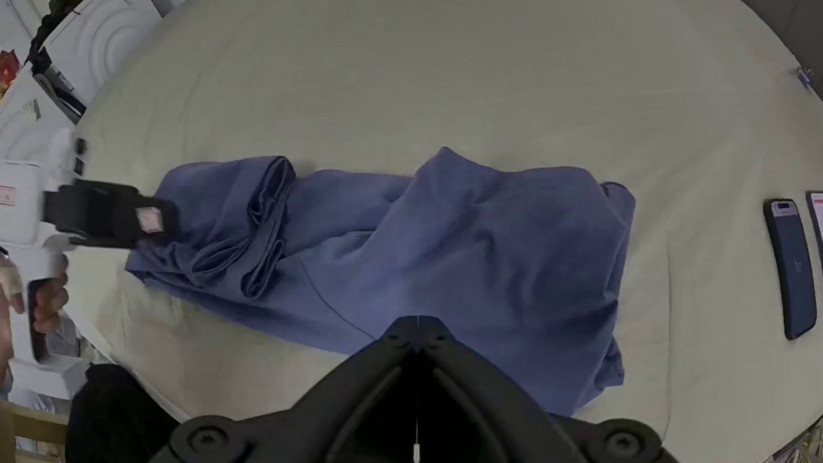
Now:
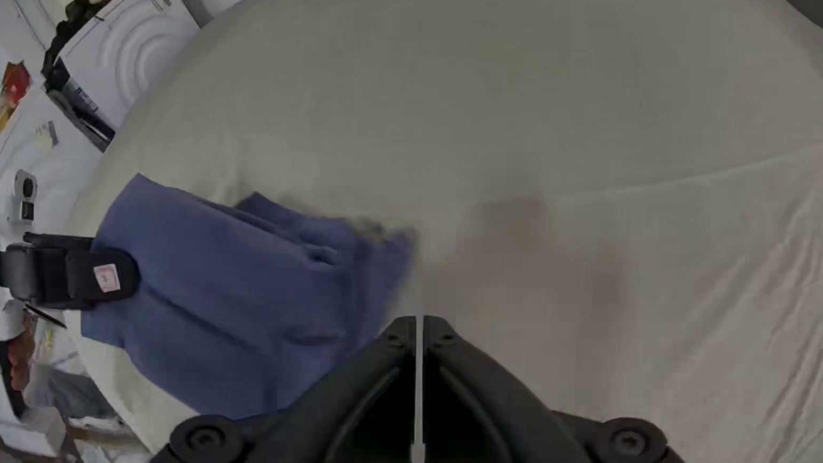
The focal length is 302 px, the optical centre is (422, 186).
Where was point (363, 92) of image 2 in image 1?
[219, 75]
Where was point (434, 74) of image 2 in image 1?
[259, 60]
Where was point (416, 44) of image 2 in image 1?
[264, 38]
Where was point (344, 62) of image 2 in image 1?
[221, 54]
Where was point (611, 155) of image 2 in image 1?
[321, 102]
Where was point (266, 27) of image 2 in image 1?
[199, 23]
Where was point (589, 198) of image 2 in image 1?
[289, 130]
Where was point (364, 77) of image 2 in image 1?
[224, 65]
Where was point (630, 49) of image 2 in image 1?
[407, 23]
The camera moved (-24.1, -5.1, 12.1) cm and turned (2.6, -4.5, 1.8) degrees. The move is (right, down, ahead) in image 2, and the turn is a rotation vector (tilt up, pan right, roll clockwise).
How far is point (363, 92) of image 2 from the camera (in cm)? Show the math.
In image 1: (219, 75)
Lens distortion: too large to triangulate
Depth by eye ≈ 31.3 cm
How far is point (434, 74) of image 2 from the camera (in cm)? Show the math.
In image 1: (259, 60)
Lens distortion: too large to triangulate
Depth by eye ≈ 30.7 cm
